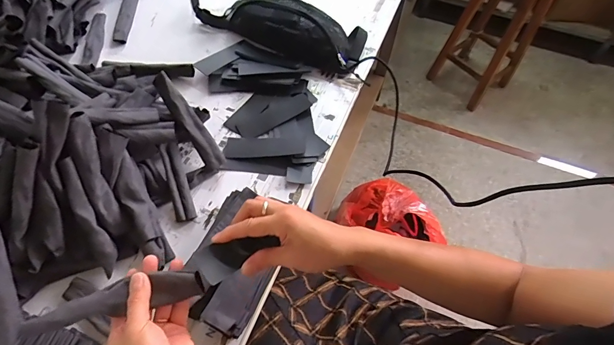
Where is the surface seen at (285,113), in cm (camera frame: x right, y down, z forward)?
(-4.4, -11.8, 72.6)

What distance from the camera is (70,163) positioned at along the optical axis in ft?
1.62

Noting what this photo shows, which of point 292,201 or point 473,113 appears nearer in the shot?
point 292,201

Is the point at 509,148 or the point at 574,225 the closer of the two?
the point at 574,225

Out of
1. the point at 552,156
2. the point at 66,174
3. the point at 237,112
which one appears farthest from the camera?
the point at 552,156

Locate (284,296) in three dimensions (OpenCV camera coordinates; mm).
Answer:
(-40, 217, 633)

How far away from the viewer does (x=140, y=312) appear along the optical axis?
14.21 inches

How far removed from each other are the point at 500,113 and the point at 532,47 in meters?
0.45

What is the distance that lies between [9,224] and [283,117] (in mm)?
463

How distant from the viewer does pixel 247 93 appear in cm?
74.4

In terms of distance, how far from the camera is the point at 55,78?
585 mm

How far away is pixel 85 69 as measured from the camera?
70.6 cm

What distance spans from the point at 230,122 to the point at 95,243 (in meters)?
0.33

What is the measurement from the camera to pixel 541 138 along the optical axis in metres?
1.69

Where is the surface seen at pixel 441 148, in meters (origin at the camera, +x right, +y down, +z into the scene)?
(0.602, -0.108, 1.617)

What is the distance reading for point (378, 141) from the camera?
1.68 meters

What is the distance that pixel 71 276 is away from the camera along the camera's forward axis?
1.783 feet

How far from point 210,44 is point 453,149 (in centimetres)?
122.0

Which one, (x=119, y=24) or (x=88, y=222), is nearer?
(x=88, y=222)

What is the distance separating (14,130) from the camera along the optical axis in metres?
0.50

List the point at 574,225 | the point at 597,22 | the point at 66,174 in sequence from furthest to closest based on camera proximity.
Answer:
the point at 597,22
the point at 574,225
the point at 66,174

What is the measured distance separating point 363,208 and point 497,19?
1.39m

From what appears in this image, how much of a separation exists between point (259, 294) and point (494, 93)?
5.752 feet
